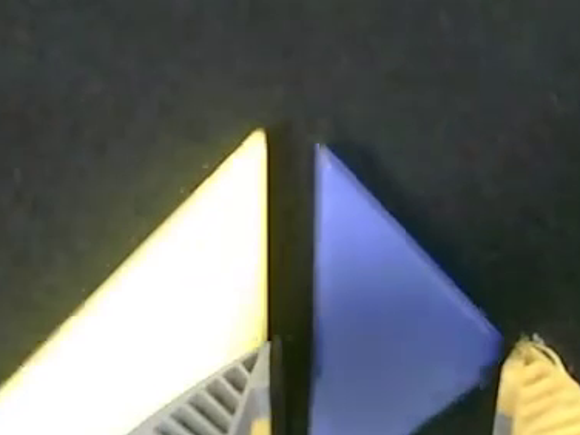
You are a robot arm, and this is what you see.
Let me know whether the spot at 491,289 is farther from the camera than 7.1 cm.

yes

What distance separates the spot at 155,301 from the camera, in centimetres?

approx. 11.4 cm

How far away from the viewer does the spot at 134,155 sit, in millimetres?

approx. 112 mm

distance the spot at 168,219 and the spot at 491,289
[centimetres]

approx. 5.7 cm

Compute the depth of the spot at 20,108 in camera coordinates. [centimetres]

approx. 10.9 cm

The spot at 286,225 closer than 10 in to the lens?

yes

